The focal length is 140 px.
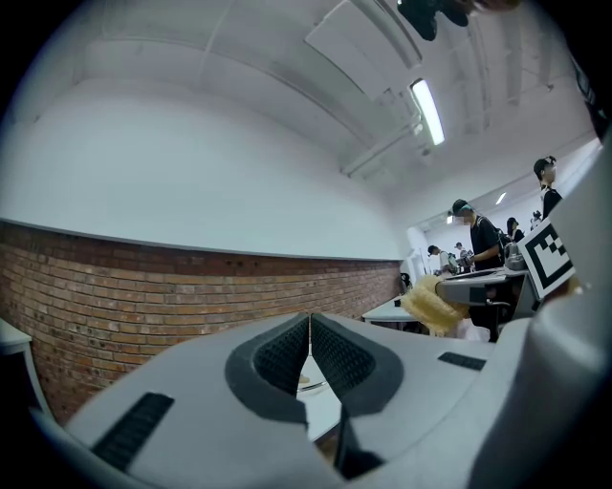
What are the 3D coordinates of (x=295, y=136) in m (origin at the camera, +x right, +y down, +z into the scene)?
(-0.163, -1.360, 1.588)

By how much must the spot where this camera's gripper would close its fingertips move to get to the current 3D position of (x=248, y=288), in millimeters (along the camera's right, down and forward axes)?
(-406, 255, 788)

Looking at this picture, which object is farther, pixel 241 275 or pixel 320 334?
pixel 241 275

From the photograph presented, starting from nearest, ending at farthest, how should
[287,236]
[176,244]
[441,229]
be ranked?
[176,244] → [287,236] → [441,229]

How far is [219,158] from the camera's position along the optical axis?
0.874 metres

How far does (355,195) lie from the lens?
6.847 ft

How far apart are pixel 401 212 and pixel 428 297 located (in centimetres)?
361.0

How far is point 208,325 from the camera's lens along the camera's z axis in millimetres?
674

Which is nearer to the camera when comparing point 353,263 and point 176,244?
point 176,244

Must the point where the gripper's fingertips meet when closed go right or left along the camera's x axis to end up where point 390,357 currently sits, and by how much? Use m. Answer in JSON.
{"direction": "right", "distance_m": 0.030}

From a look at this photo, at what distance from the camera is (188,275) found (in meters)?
0.693

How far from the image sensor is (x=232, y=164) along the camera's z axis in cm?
93.4

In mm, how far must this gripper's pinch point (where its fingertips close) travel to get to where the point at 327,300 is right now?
1298

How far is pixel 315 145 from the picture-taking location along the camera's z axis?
183.0cm

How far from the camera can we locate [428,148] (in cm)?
195.3

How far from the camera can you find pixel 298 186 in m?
1.326

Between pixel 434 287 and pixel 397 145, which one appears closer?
pixel 434 287

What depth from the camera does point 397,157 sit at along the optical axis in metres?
2.214

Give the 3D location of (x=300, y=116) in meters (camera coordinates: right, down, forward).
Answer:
(-0.088, -1.553, 1.445)

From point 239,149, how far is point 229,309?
1.214 meters

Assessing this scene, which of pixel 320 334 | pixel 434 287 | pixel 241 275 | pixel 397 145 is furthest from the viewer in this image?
pixel 397 145

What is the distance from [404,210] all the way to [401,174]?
842 millimetres

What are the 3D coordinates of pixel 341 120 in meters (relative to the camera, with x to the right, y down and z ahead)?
(0.455, -1.638, 1.568)

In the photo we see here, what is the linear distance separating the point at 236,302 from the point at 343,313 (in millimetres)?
1051

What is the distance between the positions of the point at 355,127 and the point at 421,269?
150.90 inches

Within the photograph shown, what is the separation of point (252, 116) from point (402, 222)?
11.290 feet

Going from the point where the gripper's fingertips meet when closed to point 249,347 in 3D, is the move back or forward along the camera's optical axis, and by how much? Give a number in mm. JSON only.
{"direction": "back", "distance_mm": 48}
